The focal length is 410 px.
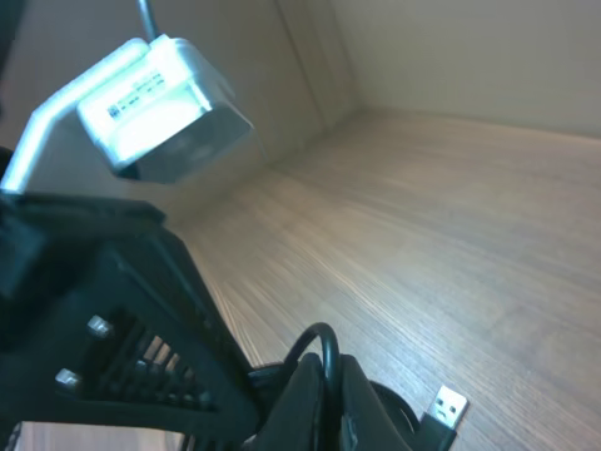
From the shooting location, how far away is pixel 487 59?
583 millimetres

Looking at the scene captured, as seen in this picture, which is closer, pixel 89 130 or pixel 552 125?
pixel 89 130

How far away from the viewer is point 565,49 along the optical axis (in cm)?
47.8

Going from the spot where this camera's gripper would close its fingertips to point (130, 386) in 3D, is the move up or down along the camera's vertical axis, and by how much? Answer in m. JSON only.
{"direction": "down", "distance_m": 0.019}

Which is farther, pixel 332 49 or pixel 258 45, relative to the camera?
pixel 332 49

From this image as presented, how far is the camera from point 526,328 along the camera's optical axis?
34.1 centimetres

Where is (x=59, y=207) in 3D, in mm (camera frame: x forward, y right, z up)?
(132, -75, 6)

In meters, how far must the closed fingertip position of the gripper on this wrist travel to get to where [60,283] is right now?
0.084

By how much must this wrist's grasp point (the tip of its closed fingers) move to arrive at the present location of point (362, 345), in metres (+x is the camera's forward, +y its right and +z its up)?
(0.310, 0.056, -0.085)

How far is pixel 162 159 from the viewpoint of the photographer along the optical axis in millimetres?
135

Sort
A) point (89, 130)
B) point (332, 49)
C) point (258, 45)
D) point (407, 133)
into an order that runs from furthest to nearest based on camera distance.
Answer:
1. point (332, 49)
2. point (258, 45)
3. point (407, 133)
4. point (89, 130)

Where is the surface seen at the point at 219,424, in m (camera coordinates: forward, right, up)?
(0.140, -0.027, -0.068)

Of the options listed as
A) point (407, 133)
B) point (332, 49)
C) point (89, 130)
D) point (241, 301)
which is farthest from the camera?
point (332, 49)

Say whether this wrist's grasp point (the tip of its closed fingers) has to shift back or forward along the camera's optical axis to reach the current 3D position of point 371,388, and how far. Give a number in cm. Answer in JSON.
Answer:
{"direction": "back", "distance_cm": 2.2}

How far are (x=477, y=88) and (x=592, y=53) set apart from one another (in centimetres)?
18.6

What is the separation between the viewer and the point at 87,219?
0.446 ft

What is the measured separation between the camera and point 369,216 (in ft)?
1.893

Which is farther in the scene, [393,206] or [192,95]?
[393,206]

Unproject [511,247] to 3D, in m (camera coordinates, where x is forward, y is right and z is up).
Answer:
(0.419, 0.227, -0.024)

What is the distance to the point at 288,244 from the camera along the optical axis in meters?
0.606

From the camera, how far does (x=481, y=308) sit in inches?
14.84

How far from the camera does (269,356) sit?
1.466 ft

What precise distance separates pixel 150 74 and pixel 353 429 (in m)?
0.113

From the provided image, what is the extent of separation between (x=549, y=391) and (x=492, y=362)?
47 millimetres

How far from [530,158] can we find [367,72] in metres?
0.426

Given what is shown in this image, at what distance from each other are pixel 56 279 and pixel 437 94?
0.709 meters

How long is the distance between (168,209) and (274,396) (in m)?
0.716
